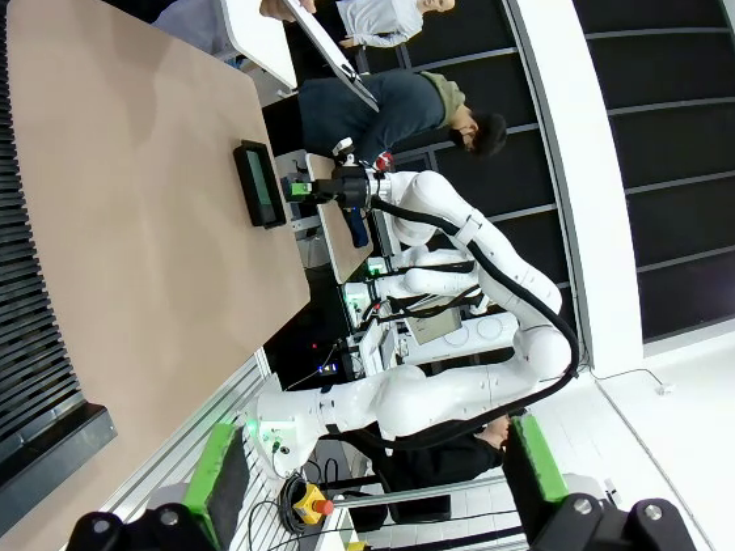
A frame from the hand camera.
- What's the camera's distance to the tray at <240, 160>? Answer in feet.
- approximately 3.0 feet
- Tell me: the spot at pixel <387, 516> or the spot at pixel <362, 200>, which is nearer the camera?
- the spot at pixel <362, 200>
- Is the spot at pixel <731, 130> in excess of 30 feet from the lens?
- no
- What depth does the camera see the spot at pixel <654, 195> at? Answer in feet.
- approximately 14.2 feet
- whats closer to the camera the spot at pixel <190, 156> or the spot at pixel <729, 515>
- the spot at pixel <190, 156>
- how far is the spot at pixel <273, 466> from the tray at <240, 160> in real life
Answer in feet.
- approximately 2.2 feet
